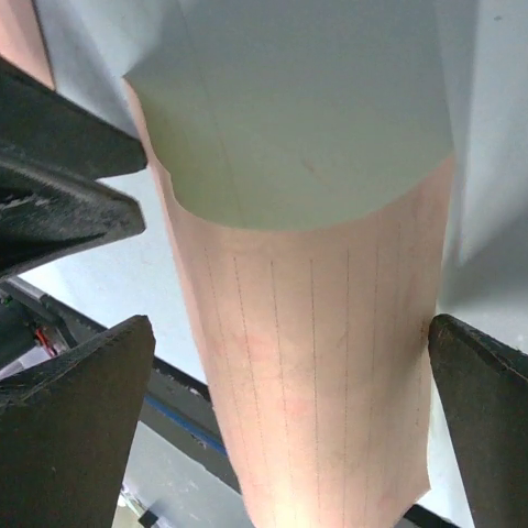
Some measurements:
* **fingertips → the sheet at pixel (x=327, y=363):** 0.7 inches
* **the pale underside at pixel (x=294, y=110) approach-axis distance ahead of gripper:** 1.9 inches
